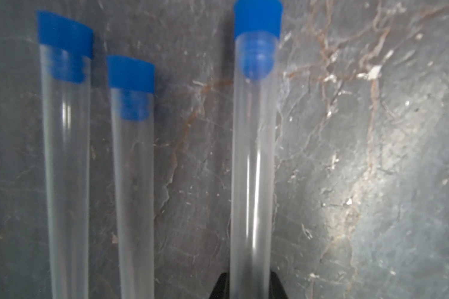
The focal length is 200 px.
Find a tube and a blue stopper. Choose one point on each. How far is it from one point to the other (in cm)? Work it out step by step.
Tube: at (258, 13), depth ~ 6.6 cm
Blue stopper: at (64, 34), depth ~ 7.5 cm
Gap across the image ~ 7.3 cm
Depth gap = 7.5 - 6.6 = 0.9 cm
Distance = sqrt(gap across the image**2 + depth gap**2) = sqrt(7.3**2 + 0.9**2) = 7.4 cm
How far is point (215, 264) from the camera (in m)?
0.097
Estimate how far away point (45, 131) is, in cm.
9.4
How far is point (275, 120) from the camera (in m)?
0.081
